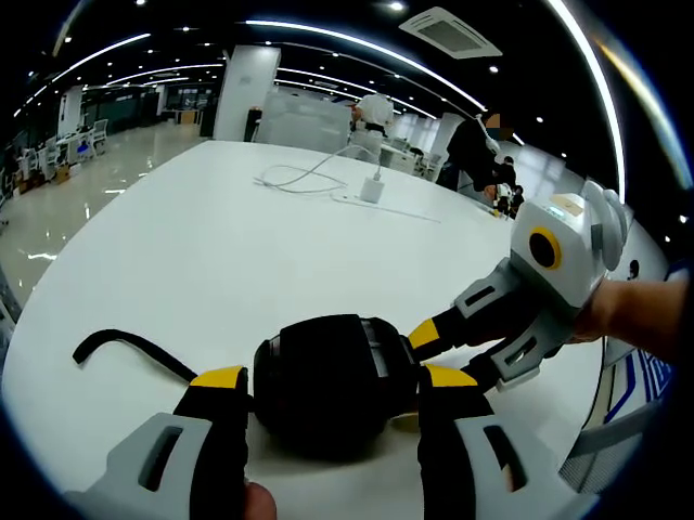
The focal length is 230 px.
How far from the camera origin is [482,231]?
2.178ft

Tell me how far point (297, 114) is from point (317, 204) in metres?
0.77

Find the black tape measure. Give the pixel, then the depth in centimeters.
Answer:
(331, 374), 7.7 centimeters

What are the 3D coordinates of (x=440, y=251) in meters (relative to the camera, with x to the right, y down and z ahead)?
(0.185, -0.023, 0.404)

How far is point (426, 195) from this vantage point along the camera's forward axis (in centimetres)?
79.9

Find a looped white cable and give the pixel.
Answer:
(291, 174)

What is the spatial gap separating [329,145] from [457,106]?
5.33 meters

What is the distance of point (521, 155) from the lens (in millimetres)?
4096

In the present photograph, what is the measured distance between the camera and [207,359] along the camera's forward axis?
138 mm

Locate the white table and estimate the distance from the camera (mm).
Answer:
(207, 249), 233 mm

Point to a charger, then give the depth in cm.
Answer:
[371, 192], 48.6 cm

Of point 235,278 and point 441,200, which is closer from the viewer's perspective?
point 235,278

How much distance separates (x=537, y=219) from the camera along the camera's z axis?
3.66 inches

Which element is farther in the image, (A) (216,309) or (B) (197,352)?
(A) (216,309)

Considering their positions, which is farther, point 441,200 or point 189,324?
point 441,200

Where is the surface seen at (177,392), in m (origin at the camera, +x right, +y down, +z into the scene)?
(-0.111, 0.087, 0.107)

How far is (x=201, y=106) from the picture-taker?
3.37 meters

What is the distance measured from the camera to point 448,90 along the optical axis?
3748 mm

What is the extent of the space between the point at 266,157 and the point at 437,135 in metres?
6.32

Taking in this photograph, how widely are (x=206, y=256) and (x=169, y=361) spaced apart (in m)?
0.14

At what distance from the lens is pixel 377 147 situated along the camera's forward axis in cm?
235.1
